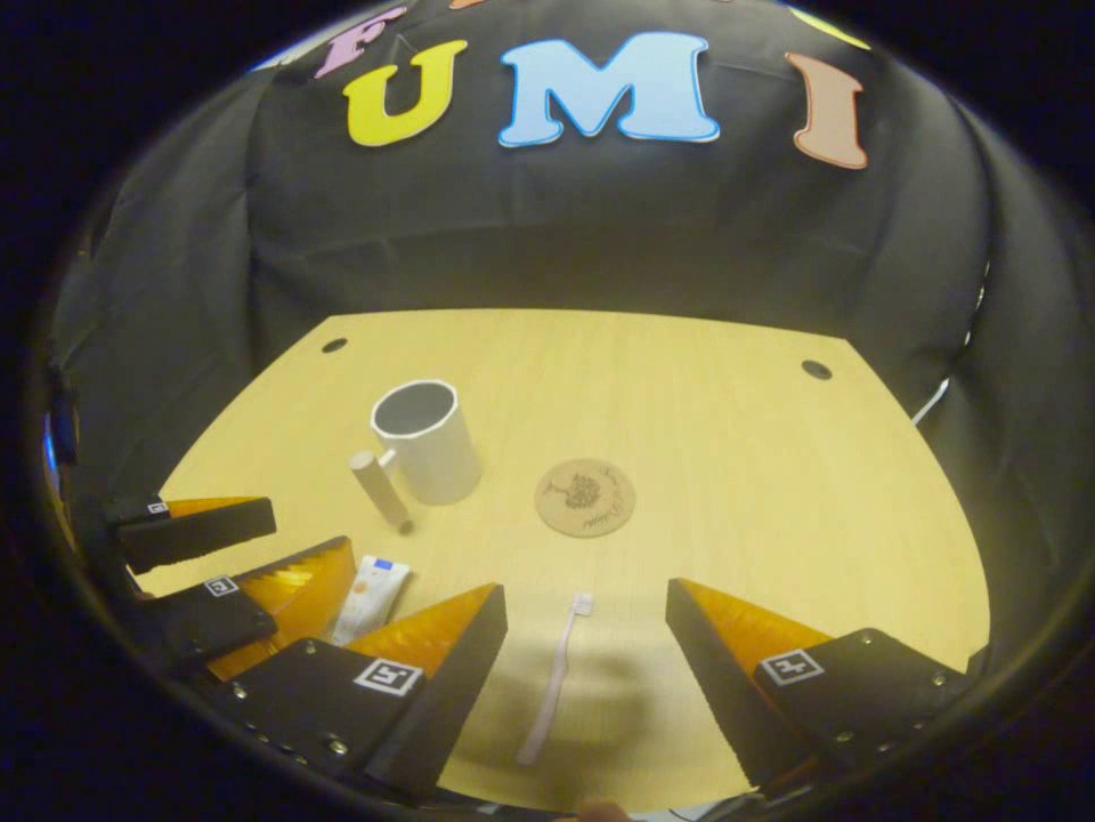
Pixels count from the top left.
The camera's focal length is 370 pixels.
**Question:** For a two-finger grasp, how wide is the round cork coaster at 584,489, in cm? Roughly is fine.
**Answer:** Looks like 9 centimeters.

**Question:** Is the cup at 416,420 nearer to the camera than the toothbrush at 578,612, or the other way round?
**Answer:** The toothbrush is closer.

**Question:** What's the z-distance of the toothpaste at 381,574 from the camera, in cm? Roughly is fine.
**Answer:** About 22 centimeters from the camera.

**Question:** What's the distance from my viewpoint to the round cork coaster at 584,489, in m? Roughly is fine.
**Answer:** 0.32 meters.

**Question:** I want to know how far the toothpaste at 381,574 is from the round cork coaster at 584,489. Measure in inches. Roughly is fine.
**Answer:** 7 inches

